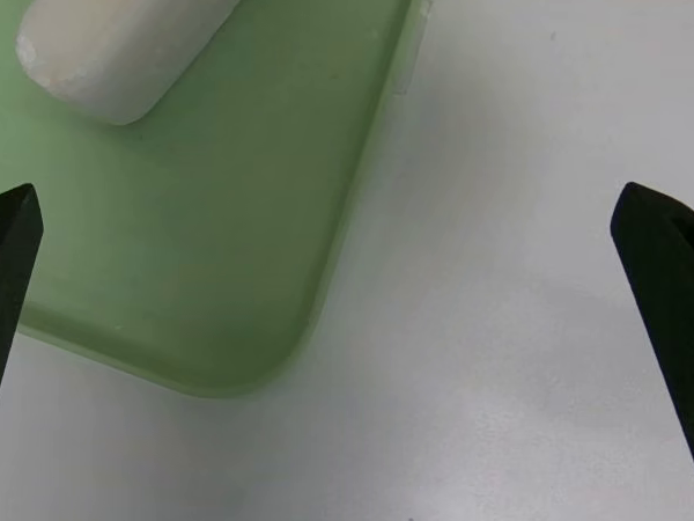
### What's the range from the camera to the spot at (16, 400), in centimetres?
24.8 centimetres

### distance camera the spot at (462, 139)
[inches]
9.4 inches

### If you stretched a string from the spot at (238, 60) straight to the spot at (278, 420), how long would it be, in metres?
0.117 metres

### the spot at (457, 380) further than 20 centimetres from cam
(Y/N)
Y

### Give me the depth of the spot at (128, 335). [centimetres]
24.5 centimetres

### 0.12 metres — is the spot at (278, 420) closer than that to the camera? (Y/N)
N

